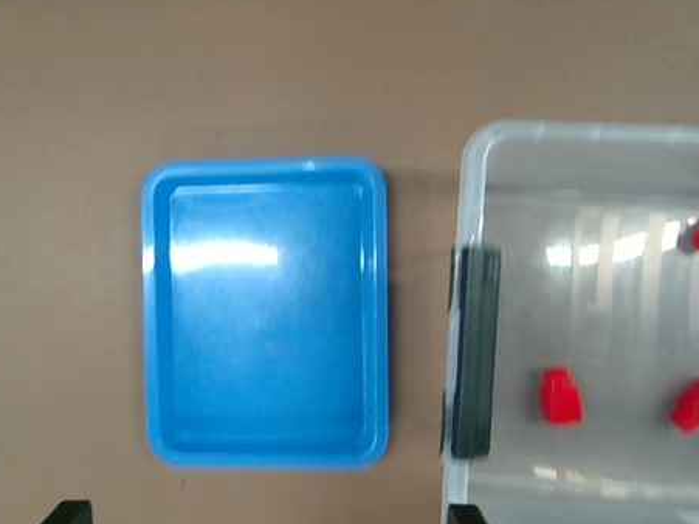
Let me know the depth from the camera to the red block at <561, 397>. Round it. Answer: 62 centimetres
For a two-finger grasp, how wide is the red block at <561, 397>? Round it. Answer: 4 centimetres
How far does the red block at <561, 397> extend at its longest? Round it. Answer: 6 centimetres
